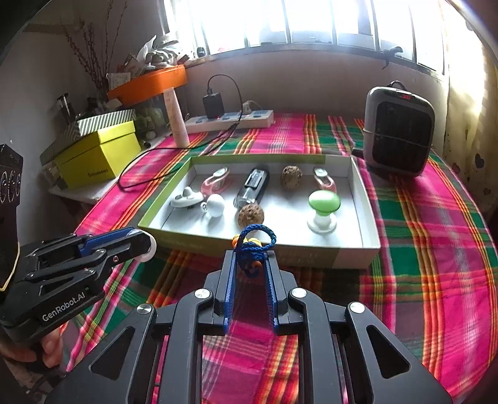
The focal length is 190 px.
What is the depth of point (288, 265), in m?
0.165
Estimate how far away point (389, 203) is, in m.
0.201
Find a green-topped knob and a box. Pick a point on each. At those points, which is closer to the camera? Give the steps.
Green-topped knob: at (324, 201), depth ≈ 17.8 cm
Box: at (182, 223), depth ≈ 22.9 cm
Comparison: 17.8 < 22.9
Closer: green-topped knob
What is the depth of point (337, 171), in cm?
24.1
